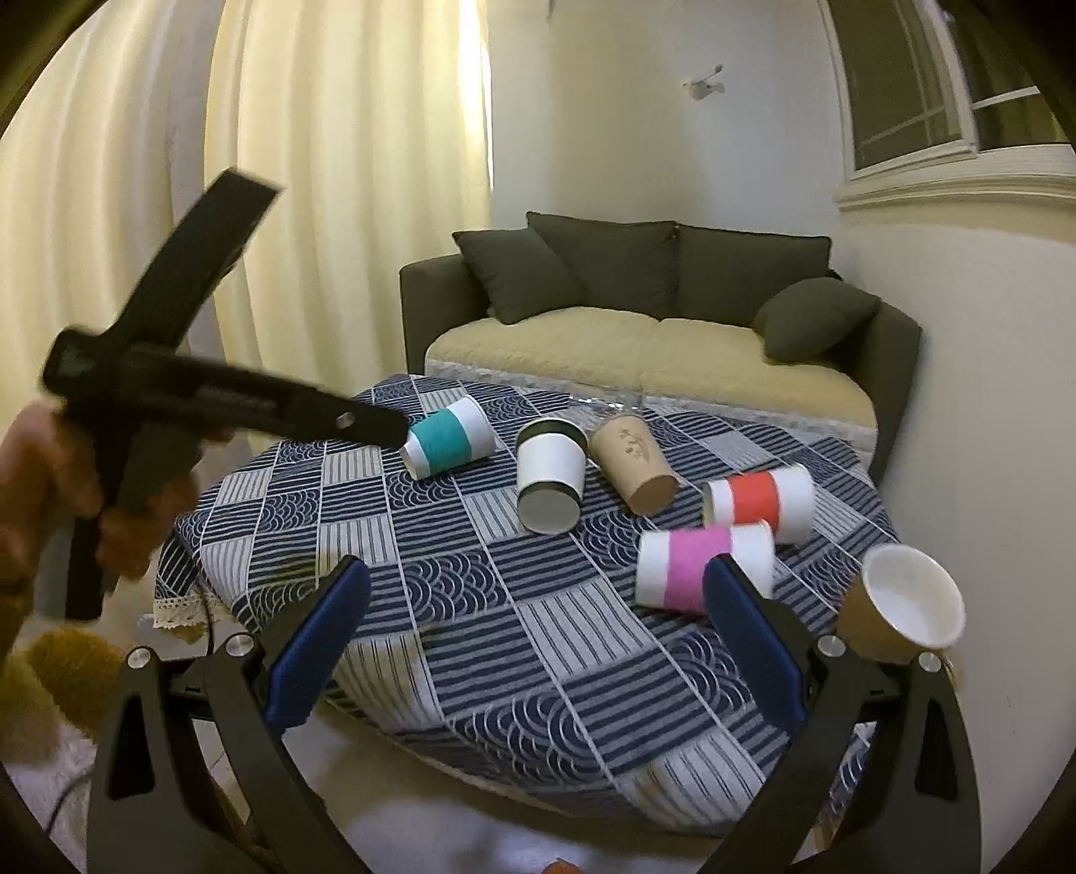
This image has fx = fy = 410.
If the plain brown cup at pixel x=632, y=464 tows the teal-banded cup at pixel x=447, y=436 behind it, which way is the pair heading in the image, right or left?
Right.
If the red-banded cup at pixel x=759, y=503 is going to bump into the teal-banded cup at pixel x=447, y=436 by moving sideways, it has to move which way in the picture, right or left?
Left.
